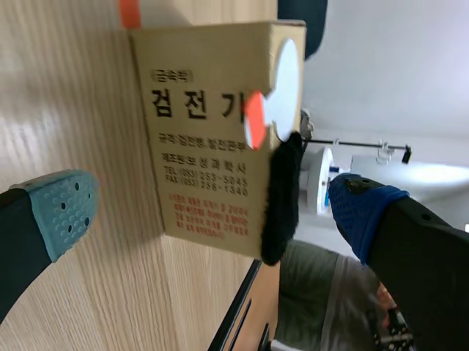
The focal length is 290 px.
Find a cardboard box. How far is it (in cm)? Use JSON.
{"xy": [199, 71], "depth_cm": 18.8}
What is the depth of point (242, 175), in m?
0.208
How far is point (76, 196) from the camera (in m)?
0.096
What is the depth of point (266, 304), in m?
0.704
